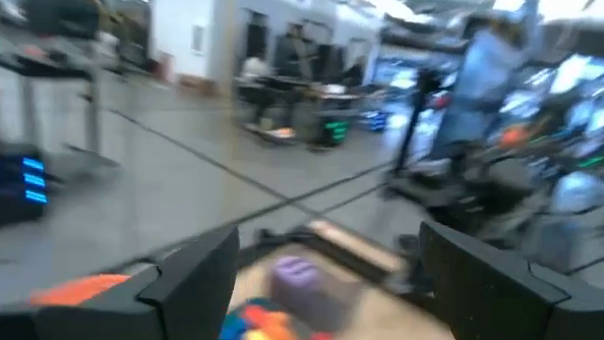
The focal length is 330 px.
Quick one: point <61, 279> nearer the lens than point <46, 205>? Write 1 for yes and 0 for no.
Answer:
1
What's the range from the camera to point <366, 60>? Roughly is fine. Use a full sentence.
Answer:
The camera depth at point <366, 60> is 5.2 m.
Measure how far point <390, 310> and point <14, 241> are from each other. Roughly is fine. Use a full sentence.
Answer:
The Euclidean distance from point <390, 310> to point <14, 241> measures 2.2 m.
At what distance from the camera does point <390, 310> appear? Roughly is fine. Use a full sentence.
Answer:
Point <390, 310> is at a depth of 0.8 m.
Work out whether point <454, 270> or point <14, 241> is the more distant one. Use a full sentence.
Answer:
Of point <454, 270> and point <14, 241>, the more remote from the camera is point <14, 241>.
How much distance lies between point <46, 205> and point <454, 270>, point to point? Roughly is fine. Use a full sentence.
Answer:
Measured point to point, point <46, 205> and point <454, 270> are 2.9 m apart.
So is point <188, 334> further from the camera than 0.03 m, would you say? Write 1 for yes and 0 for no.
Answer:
1
